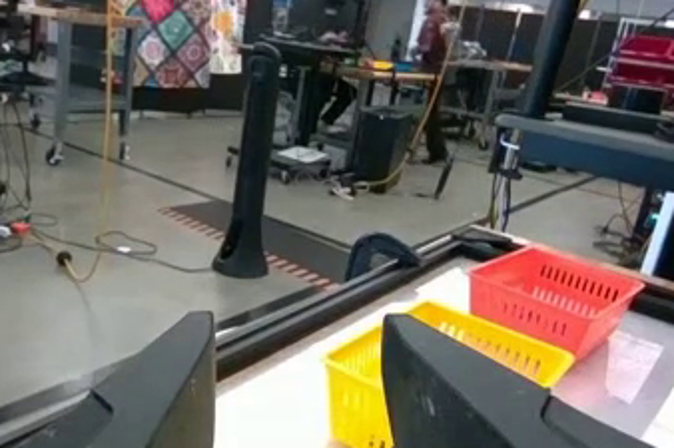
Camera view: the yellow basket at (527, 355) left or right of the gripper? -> My answer: right.
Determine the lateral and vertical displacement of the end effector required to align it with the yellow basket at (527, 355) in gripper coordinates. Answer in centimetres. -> It's 18.5 cm right and 17.8 cm down.
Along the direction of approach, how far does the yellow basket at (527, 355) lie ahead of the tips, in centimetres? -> Around 29.1 cm forward.
